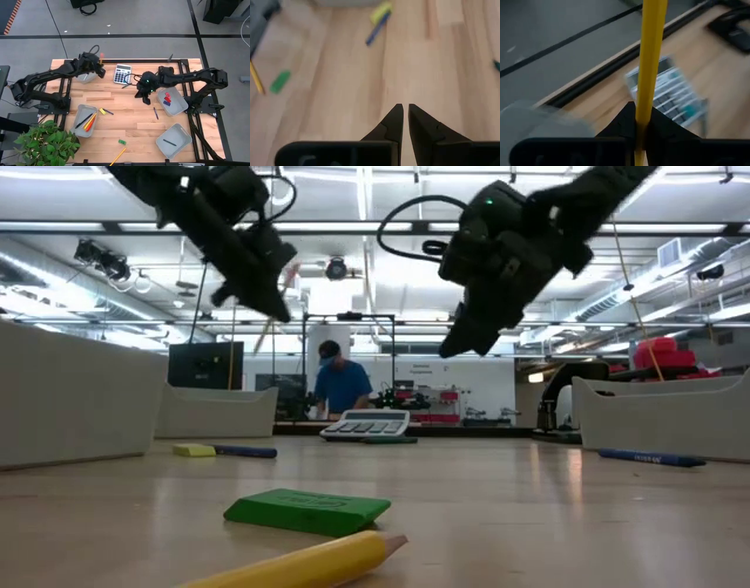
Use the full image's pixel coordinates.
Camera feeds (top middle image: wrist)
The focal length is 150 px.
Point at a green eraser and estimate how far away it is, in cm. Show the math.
Location: (280, 80)
Edge pixels: (272, 92), (287, 70)
Apparent size = sqrt((287 - 272)^2 + (92 - 70)^2) = 27 px
True size ≈ 5.1 cm
Depth = focal length * true size / apparent size = 150 * 5.1 / 27 = 28.3 cm
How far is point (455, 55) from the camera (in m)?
0.229
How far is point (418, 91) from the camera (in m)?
0.221
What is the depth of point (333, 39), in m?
0.312
